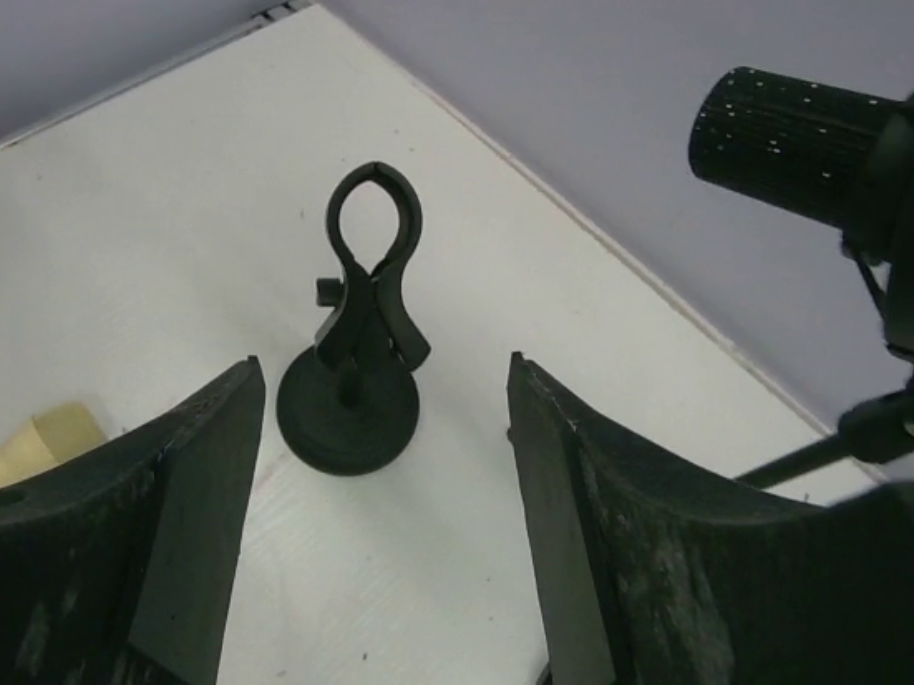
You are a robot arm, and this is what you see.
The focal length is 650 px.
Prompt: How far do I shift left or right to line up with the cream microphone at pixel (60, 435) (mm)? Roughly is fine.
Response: left 228 millimetres

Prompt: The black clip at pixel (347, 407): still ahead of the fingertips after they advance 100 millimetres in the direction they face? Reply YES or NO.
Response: YES

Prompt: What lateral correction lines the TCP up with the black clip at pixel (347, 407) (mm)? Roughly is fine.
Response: left 42 millimetres

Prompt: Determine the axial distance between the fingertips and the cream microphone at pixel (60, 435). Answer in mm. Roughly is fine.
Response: 124 millimetres

